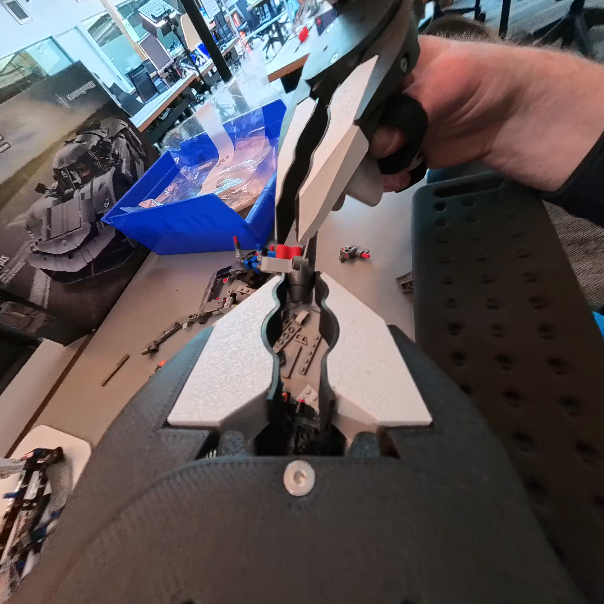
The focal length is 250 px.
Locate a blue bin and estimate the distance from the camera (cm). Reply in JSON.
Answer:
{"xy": [196, 209], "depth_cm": 31.6}

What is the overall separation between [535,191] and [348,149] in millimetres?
189

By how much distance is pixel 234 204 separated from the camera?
1.175 ft

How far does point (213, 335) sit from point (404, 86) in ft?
0.63

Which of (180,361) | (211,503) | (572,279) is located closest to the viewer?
(211,503)

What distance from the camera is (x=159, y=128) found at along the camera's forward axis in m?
2.08

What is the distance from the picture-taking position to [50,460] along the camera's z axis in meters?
0.27

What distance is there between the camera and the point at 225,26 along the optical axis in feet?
13.22

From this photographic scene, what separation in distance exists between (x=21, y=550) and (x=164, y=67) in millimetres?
4264

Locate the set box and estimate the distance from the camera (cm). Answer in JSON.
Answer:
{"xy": [65, 179], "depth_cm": 40.5}

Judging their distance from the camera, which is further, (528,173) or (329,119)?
(528,173)

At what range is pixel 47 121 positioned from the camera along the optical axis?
0.39 metres

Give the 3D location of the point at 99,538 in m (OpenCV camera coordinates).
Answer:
(-0.033, 0.039, 0.042)

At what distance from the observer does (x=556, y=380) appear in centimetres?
14.0

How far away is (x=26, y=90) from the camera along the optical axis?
1.210ft

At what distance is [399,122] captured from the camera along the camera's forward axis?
141mm

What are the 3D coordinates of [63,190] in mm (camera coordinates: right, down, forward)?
(-379, -176, 402)

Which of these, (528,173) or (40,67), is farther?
(40,67)

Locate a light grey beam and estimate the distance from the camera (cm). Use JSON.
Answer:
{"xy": [276, 264], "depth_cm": 14.4}

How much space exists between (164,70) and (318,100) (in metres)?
4.19
